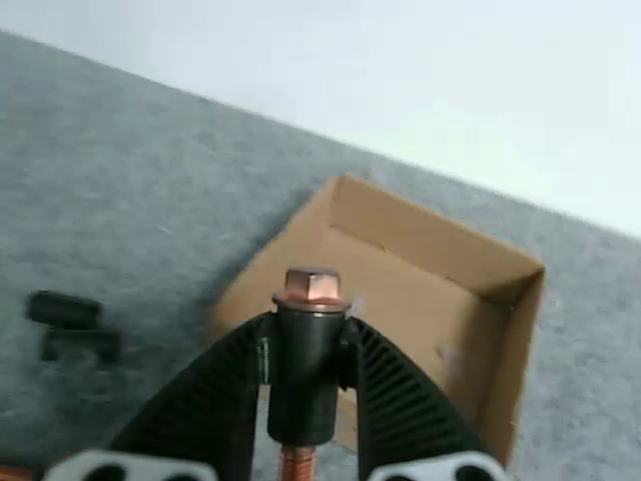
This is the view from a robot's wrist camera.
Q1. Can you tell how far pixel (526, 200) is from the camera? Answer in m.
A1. 0.428 m

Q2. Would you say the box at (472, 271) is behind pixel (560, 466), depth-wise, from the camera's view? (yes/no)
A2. yes

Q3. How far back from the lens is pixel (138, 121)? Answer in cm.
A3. 41.2 cm

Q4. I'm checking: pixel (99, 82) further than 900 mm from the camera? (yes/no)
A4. no

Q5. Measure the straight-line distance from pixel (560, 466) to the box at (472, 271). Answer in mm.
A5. 128 mm

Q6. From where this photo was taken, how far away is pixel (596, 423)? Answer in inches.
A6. 11.0 in

